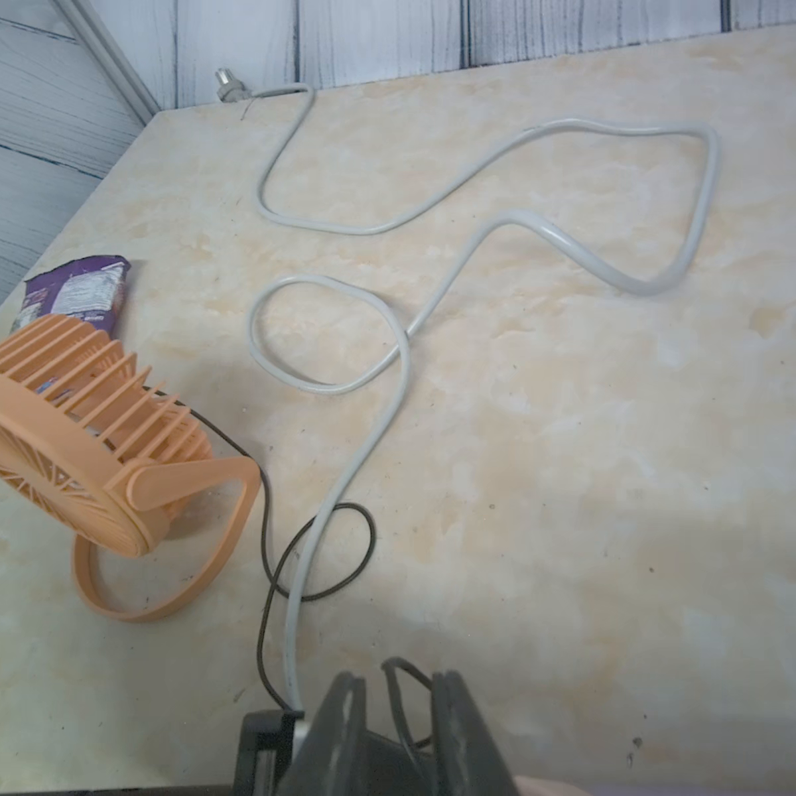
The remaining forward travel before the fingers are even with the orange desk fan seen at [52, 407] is 11.1 centimetres.
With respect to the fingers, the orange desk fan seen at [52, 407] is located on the left.
